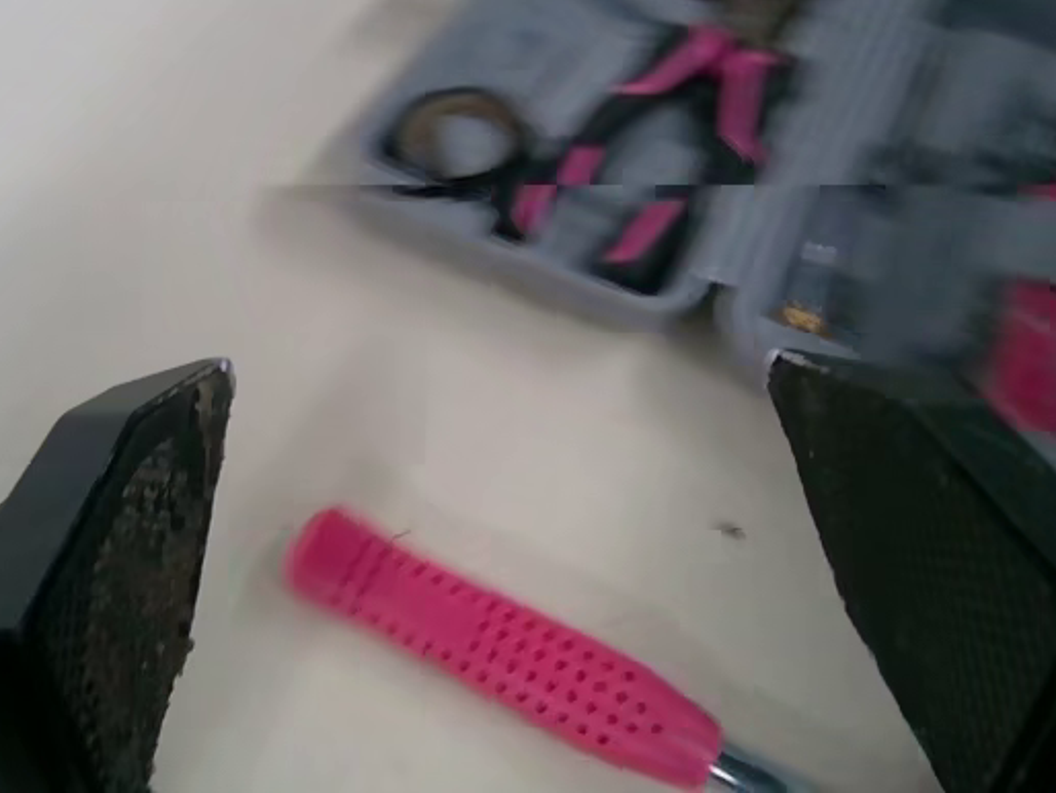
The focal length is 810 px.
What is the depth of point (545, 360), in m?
0.22
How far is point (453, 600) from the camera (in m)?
0.18
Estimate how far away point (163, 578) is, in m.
0.08
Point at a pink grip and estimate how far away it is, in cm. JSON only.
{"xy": [578, 689], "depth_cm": 17.0}
